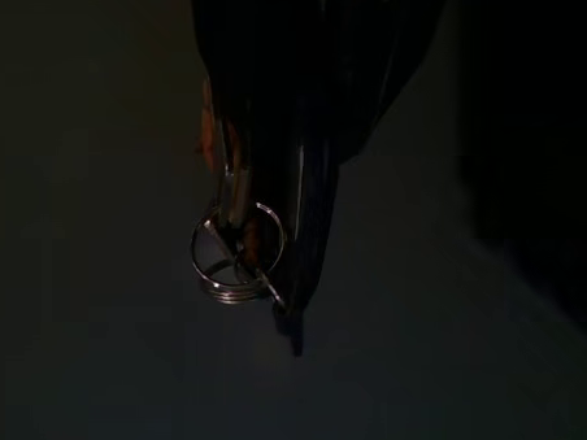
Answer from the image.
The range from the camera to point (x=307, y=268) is 10 cm.
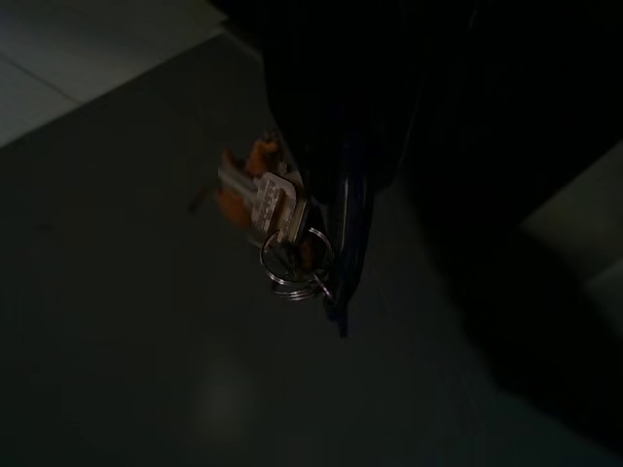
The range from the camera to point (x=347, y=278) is 9 cm.
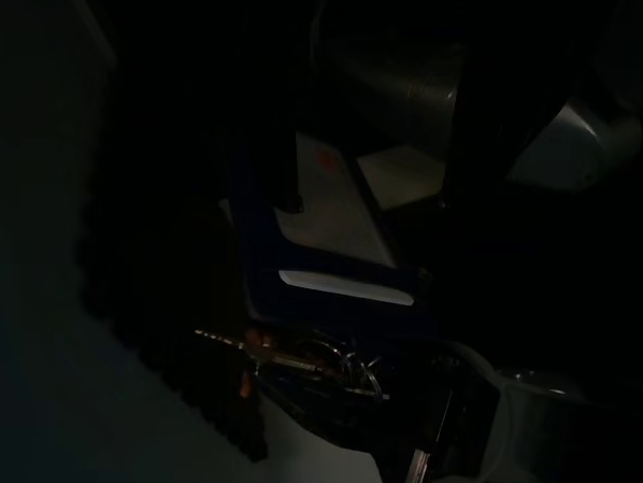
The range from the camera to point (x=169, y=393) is 41 cm.
